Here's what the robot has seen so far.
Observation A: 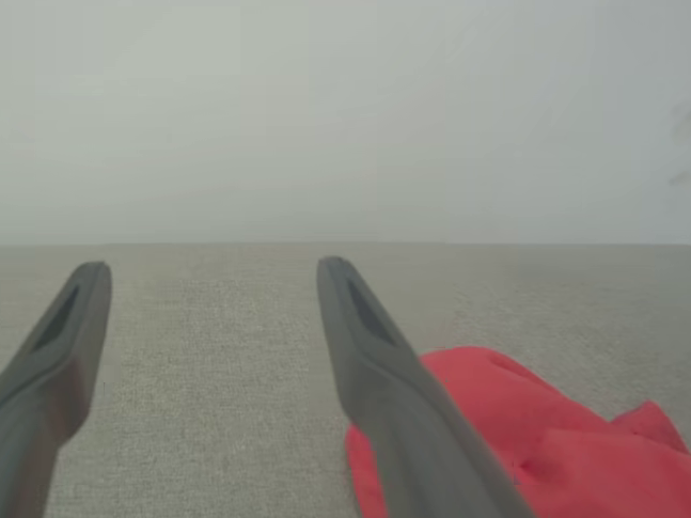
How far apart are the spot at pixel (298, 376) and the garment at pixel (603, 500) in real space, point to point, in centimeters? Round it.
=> I get 17 cm.
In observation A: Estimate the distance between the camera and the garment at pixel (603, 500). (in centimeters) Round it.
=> About 21 cm from the camera.
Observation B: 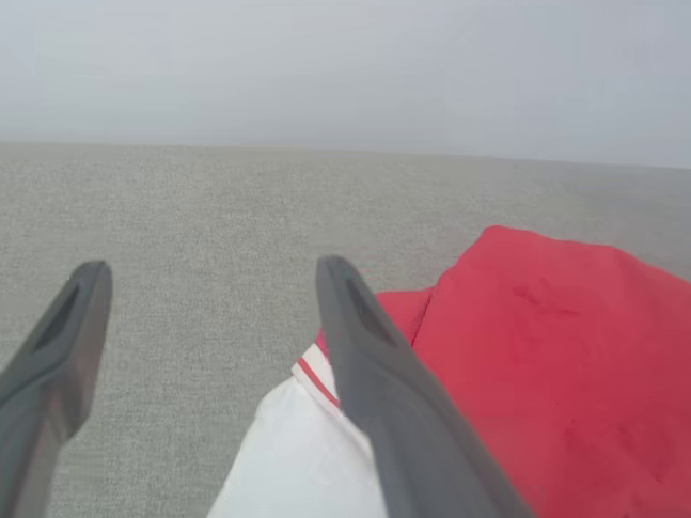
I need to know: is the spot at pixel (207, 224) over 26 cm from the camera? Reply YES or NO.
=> YES
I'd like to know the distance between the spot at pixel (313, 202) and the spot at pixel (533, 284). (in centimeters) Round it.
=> It comes to 17 cm.
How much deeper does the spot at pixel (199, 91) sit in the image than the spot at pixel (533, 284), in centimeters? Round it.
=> Something like 28 cm.
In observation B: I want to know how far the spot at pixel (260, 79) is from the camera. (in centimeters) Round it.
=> It's 60 cm away.
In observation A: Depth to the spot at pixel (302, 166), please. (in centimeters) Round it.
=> It's about 65 cm away.
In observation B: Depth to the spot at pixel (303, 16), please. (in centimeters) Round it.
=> Depth: 57 cm.
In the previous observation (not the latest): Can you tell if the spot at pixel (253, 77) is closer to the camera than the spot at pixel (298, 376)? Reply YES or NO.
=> NO
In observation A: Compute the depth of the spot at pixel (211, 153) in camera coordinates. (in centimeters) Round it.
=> Close to 61 cm.
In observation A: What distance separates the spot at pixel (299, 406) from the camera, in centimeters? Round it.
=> Roughly 30 cm from the viewpoint.
